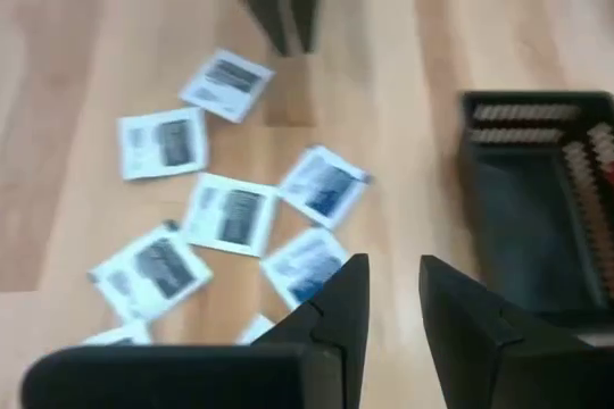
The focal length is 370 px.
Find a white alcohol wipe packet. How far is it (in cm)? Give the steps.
Position in the image: (226, 85)
Edges: (198, 72), (257, 98)
Size in pixels = sqrt((257 - 198)^2 + (98 - 72)^2) = 64 px
Real size ≈ 5.2 cm
Distance = focal length * real size / size in pixels = 370 * 5.2 / 64 = 30.1 cm
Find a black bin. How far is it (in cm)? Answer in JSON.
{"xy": [578, 261], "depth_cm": 26.1}
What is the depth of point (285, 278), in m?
0.238
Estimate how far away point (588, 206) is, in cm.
26.5
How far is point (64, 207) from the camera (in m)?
0.241
